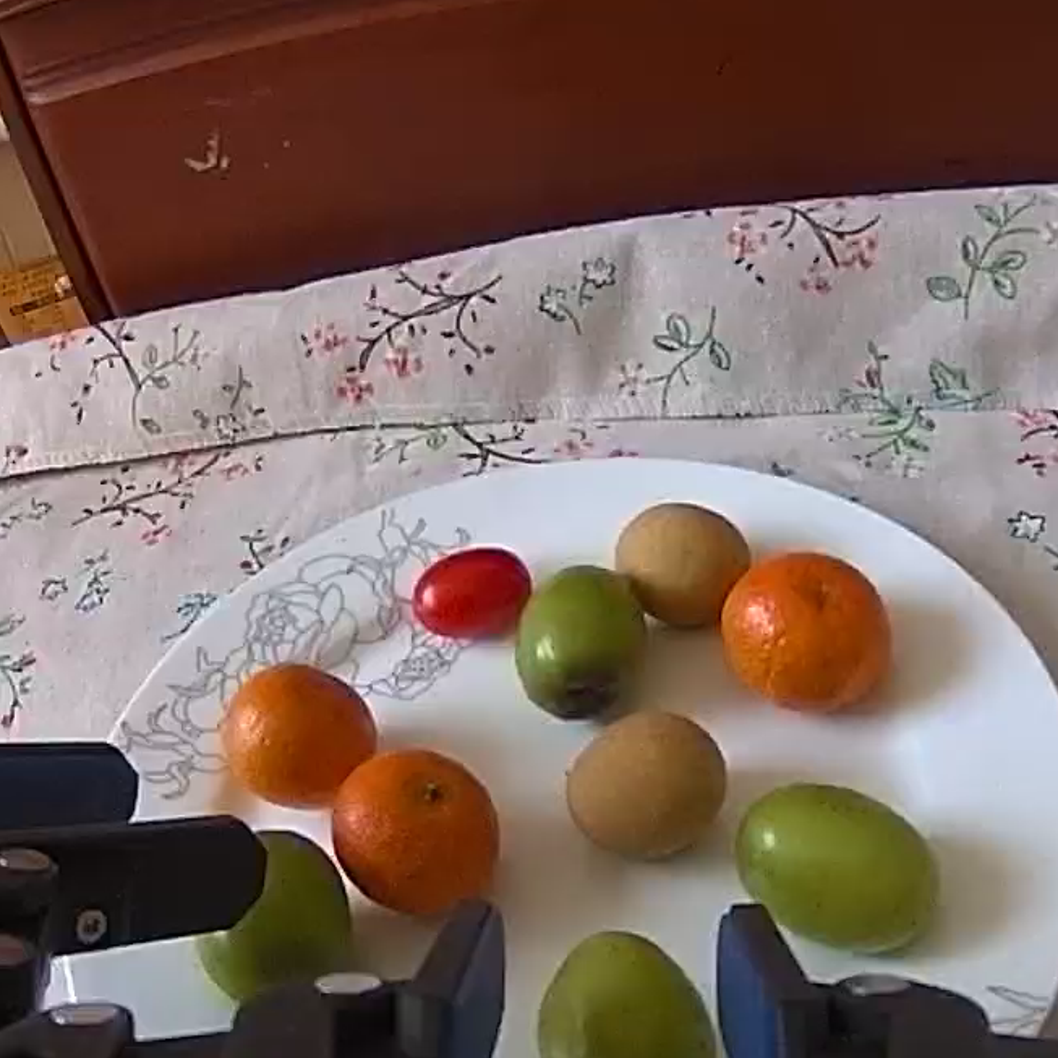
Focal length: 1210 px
<question>From the camera's view, which side of the red tomato near (470, 592) faces away from the tan round fruit near (650, 783), right or left, so a sideways reach there won't hit the tan round fruit near (650, 783)?</question>
<answer>left</answer>
<question>Does the part of the white plate near (964, 746) fall inside the right half of the frame?</question>
<answer>yes</answer>
<question>Measured horizontally, which is nearer the left border of the photo: the red tomato near (470, 592) or the tan round fruit near (650, 783)?</question>
<answer>the red tomato</answer>
<question>Pushing it toward the image centre, which direction does the white plate near (964, 746) go: left or right?</question>
<answer>left</answer>
